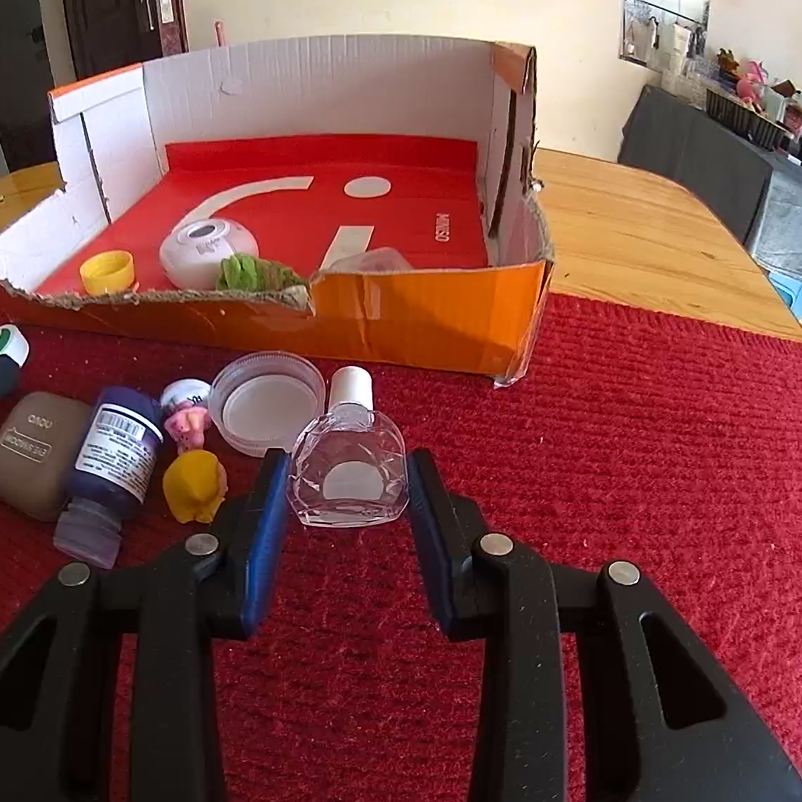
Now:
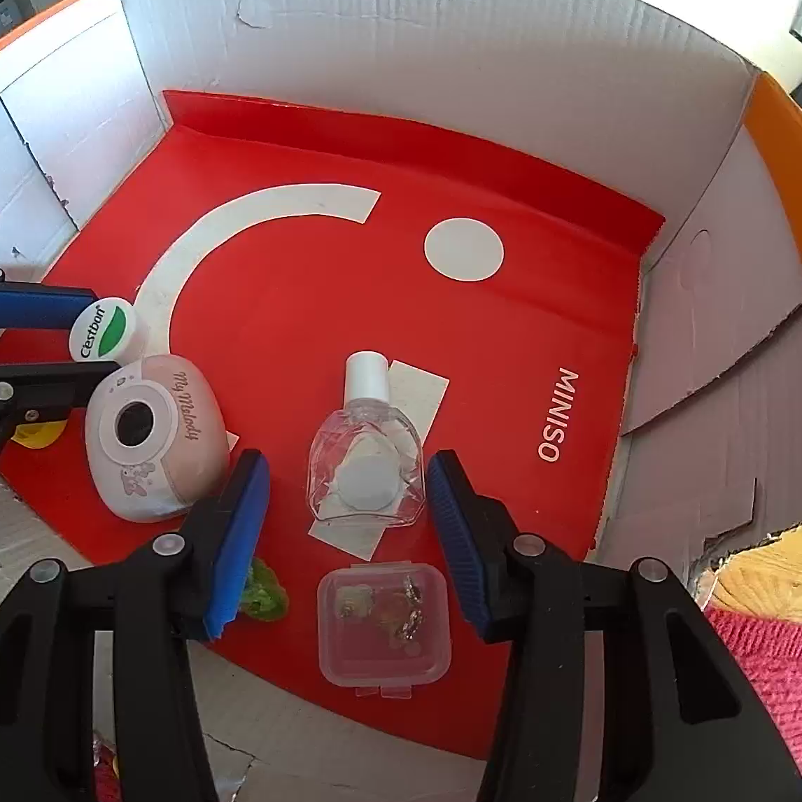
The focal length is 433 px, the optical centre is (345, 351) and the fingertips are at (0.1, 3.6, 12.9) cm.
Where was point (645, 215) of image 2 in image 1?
[466, 144]
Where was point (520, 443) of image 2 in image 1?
[423, 237]
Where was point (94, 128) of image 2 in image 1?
[125, 157]
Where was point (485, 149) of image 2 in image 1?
[370, 139]
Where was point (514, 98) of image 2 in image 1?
[378, 105]
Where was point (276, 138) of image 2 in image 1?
[242, 164]
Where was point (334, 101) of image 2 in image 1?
[277, 132]
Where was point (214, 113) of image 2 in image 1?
[202, 154]
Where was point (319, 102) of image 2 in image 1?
[269, 134]
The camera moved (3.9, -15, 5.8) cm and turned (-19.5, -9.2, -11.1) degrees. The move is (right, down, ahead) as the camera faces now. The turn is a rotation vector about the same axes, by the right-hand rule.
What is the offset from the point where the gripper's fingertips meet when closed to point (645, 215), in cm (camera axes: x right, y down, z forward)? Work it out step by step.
Same point in image 1: (466, 144)
Lens distortion: too large to triangulate
Depth ~ 13.6 cm
Right of the camera ~ 12.0 cm
Down from the camera ~ -5.4 cm
Offset = (right, down, depth) - fingertips = (12.0, -5.4, 13.6) - (0.1, 3.6, 12.9) = (11.9, -9.0, 0.7) cm
Between the fingers? no
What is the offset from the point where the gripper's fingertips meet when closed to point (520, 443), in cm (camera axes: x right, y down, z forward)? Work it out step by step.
Same point in image 1: (423, 237)
Lens distortion: small
Corrected for the turn = (423, 237) rotated by (19.5, 9.2, 11.1) degrees = (560, 76)
Shift in y = 76 - 443 = -367 px
Pixels from centre = 76 - 351 = -275 px
Depth = (focal length * move down - pixels from centre * move ahead) / shift = (433 * (-15) - (-275) * 5.8) / (-367) = (-6495 - (-1595)) / (-367) = -4900 / (-367) = 13.4 cm
Right of the camera ~ 5.8 cm
Down from the camera ~ 3.1 cm
Offset = (right, down, depth) - fingertips = (5.8, 3.1, 13.4) - (0.1, 3.6, 12.9) = (5.7, -0.5, 0.5) cm
Between the fingers? no
